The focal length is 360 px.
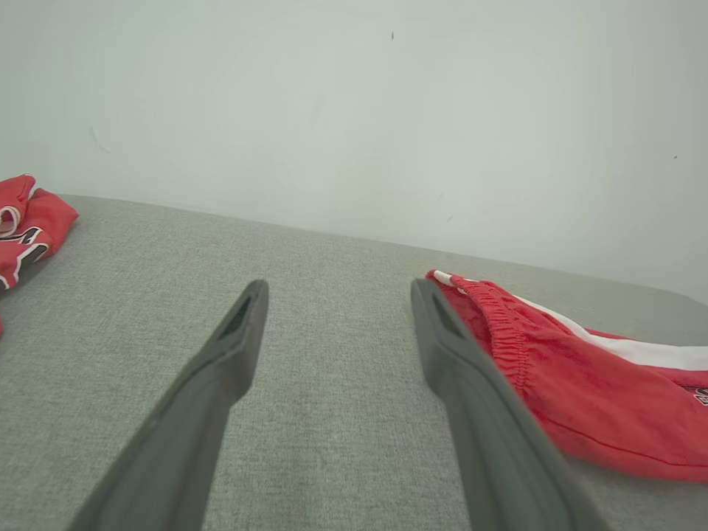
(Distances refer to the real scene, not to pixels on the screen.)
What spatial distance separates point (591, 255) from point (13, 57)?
0.970m

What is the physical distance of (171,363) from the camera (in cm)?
19.1

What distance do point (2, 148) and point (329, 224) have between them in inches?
19.29

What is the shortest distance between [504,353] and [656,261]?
0.735 metres

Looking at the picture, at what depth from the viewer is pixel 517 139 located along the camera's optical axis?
574 millimetres

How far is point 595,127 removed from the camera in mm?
581

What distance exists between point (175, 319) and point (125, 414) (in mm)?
72

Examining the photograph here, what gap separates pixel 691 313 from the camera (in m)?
0.476

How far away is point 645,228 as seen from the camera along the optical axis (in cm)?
67.7

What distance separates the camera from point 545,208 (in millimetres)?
633

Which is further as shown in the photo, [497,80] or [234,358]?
[497,80]

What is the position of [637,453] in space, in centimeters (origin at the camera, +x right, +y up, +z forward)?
(15.3, -10.1, 18.7)

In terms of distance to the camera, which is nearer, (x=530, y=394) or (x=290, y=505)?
(x=290, y=505)

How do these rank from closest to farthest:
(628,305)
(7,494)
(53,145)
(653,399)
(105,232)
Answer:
(7,494), (653,399), (105,232), (628,305), (53,145)

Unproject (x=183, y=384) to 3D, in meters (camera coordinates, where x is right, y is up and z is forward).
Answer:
(-0.033, -0.023, 0.066)

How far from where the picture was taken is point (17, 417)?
0.146 m

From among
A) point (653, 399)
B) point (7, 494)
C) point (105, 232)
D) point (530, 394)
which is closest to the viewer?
point (7, 494)

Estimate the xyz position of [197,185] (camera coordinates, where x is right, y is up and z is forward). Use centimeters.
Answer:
(-23.9, 12.3, 53.0)

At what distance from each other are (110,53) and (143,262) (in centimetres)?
35.7

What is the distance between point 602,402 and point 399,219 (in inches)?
17.26

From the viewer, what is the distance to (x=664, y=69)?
21.69 inches

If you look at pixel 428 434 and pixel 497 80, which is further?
pixel 497 80

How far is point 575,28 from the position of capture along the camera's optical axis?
51.1cm
